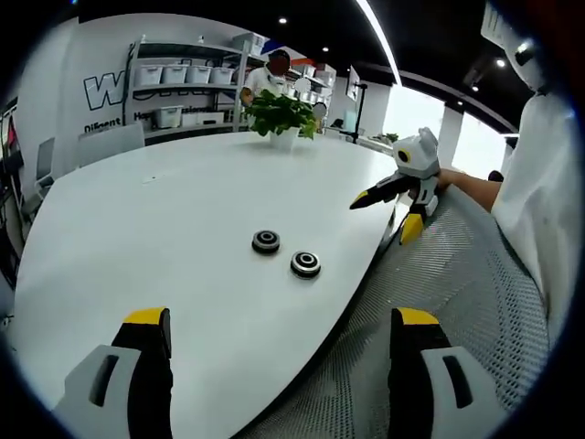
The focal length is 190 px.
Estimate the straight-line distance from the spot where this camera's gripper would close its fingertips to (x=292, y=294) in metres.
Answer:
0.127

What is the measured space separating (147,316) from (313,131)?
36.96 inches

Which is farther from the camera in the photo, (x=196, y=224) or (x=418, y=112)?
(x=418, y=112)

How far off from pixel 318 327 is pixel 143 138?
1.249 metres

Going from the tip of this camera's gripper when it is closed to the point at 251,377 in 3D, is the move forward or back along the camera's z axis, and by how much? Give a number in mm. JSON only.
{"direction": "forward", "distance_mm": 25}

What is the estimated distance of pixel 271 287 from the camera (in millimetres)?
242

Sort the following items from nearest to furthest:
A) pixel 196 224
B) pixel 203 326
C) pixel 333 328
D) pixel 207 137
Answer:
pixel 203 326
pixel 333 328
pixel 196 224
pixel 207 137

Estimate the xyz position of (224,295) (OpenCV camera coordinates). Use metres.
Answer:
(-0.080, 0.090, 0.218)

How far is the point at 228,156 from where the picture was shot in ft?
2.323

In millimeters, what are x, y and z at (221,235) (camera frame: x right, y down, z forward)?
(-113, 21, 312)

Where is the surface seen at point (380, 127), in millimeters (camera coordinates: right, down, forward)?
(2671, -2776, 4676)

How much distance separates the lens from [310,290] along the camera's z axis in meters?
0.247

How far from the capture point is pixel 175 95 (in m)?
1.891

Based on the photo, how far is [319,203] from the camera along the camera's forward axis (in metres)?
0.470

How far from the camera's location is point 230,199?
0.419 m

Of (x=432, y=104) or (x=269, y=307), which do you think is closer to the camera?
(x=269, y=307)

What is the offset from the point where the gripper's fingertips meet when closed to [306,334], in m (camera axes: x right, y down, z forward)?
(0.017, 0.067, 0.076)

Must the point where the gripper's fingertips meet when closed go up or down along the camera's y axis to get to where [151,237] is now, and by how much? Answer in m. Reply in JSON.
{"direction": "up", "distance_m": 0.034}

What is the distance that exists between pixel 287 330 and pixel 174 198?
0.376m

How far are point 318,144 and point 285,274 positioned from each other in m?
1.185

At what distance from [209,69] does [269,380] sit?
2.636 meters

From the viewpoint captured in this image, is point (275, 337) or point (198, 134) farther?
point (198, 134)

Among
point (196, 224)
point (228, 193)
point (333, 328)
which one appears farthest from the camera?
point (228, 193)

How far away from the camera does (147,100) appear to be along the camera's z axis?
1605mm

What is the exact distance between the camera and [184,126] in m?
1.889

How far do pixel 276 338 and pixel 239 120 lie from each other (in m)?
2.838

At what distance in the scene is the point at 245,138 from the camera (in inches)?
43.79
